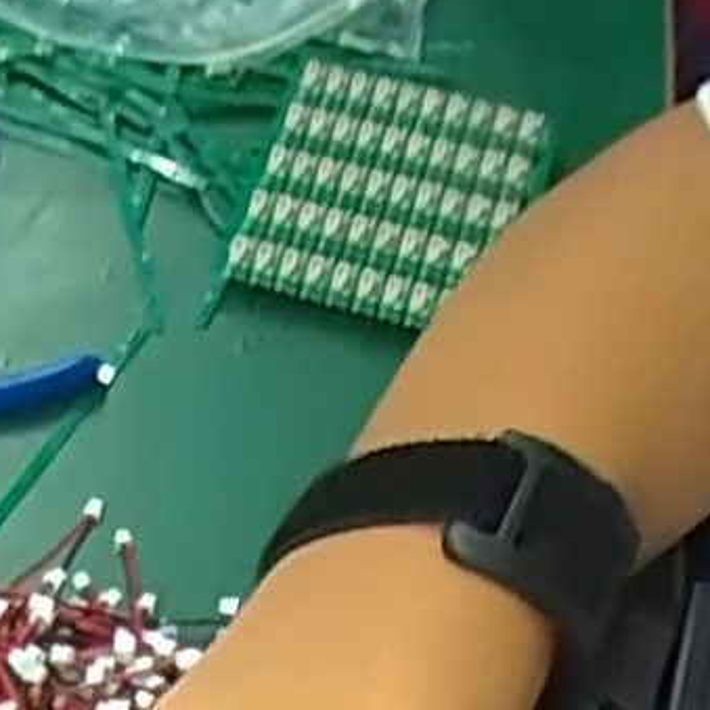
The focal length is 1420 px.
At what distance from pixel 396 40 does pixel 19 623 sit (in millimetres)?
240

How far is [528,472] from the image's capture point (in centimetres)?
25.2

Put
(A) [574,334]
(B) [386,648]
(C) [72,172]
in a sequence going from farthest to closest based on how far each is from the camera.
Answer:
(C) [72,172], (A) [574,334], (B) [386,648]

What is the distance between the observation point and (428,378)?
1.092ft

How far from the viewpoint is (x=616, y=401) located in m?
0.329

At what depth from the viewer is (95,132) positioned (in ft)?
1.438

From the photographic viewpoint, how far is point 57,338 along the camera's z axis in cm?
39.4

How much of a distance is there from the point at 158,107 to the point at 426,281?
103mm

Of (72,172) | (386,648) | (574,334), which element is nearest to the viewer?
(386,648)

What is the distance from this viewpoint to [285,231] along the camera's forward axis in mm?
409

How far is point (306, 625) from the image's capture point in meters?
0.233

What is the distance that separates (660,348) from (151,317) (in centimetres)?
15.0

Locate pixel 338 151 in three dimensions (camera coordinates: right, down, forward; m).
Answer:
(-0.005, -0.061, 0.431)

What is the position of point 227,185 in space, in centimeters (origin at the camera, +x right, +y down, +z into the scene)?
(-3.9, -5.2, 43.3)

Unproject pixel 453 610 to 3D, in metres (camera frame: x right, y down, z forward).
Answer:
(0.015, 0.041, 0.228)

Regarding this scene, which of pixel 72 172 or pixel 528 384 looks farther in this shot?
pixel 72 172

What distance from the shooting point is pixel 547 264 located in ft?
1.058

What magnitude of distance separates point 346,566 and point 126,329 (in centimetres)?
17.5

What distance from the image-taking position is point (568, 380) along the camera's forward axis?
12.98 inches

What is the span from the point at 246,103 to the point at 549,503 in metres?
0.237

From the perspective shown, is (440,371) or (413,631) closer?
(413,631)

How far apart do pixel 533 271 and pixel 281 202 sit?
0.364 ft
